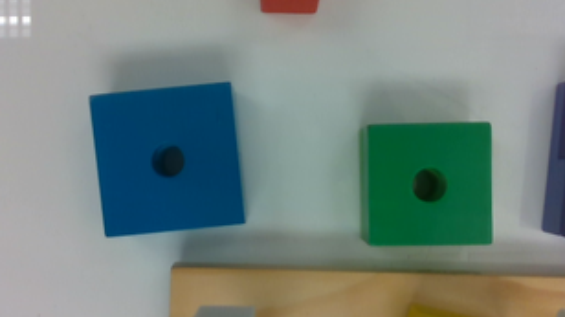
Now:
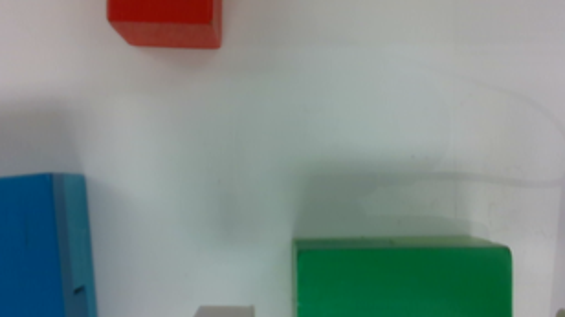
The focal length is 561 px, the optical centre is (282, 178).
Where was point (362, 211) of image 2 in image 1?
[402, 112]
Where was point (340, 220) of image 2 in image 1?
[389, 117]
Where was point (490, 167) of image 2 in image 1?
[482, 84]
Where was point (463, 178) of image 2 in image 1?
[465, 91]
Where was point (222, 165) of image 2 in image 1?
[317, 84]
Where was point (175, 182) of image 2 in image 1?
[288, 95]
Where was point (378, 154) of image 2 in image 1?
[413, 77]
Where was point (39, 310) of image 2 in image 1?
[225, 157]
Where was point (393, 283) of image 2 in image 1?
[423, 142]
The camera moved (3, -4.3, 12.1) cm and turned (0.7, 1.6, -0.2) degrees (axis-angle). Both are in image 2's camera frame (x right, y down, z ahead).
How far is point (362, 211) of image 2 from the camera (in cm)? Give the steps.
Match in image 1: (402, 112)
Lens distortion: small
Without the rotation = (402, 112) rotated by (-0.7, -1.6, 0.2) degrees = (386, 120)
Parallax in y = 120 − 211 = -91 px
Pixels from centre = 120 − 178 = -58 px
Depth = (focal length × move down − pixels from centre × move ahead) ÷ parallax = (561 × (-4.3) − (-58) × 12.1) ÷ (-91) = (-2412.3 − (-701.8)) ÷ (-91) = -1710.5 ÷ (-91) = 18.8 cm
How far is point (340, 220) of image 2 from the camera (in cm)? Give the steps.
Match in image 1: (389, 117)
Lens distortion: small
Without the rotation = (389, 117) rotated by (-0.7, -1.6, 0.2) degrees = (373, 125)
Parallax in y = 125 − 220 = -95 px
Pixels from centre = 125 − 178 = -53 px
Depth = (focal length × move down − pixels from centre × move ahead) ÷ parallax = (561 × (-4.3) − (-53) × 12.1) ÷ (-95) = (-2412.3 − (-641.3)) ÷ (-95) = -1771 ÷ (-95) = 18.6 cm
